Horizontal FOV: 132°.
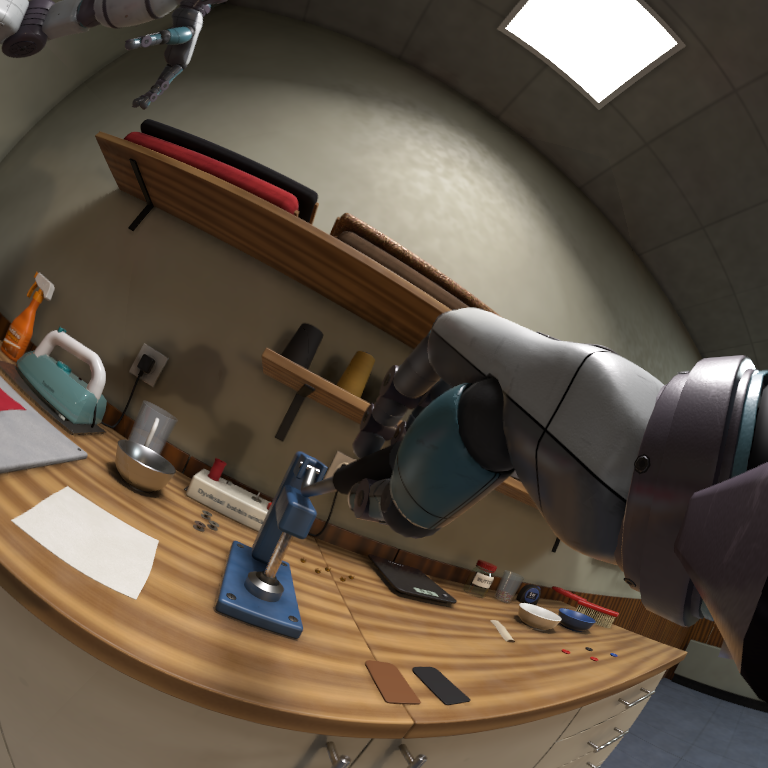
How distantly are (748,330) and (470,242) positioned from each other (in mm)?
2399

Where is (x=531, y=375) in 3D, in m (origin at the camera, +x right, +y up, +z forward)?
(0.040, 0.002, 0.085)

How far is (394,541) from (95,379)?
2.763 ft

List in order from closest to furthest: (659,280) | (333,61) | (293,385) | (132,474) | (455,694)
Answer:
(455,694), (132,474), (293,385), (333,61), (659,280)

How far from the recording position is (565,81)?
910mm

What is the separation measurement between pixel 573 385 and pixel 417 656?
0.460 m

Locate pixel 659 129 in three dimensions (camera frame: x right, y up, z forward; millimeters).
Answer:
(1301, 1202, 838)

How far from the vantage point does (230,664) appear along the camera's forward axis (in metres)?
0.192

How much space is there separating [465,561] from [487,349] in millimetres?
1025

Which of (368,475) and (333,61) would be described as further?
(333,61)

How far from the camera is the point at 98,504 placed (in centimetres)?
30.3

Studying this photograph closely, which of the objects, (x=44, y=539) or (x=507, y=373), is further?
(x=44, y=539)

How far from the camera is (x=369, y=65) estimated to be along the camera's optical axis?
1.064m

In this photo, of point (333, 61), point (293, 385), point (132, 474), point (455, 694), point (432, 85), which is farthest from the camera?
point (432, 85)

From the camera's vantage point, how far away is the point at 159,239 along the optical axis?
0.726 metres

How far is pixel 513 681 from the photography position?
31.7 cm

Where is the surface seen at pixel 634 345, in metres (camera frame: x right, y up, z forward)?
(1.324, 0.204, 1.402)

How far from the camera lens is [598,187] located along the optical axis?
135.6 centimetres

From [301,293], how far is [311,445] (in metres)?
0.402

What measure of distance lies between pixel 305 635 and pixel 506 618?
59.2cm

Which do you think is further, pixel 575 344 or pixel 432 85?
pixel 432 85

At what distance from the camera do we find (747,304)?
122.0 cm

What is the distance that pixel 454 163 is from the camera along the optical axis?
43.83 inches
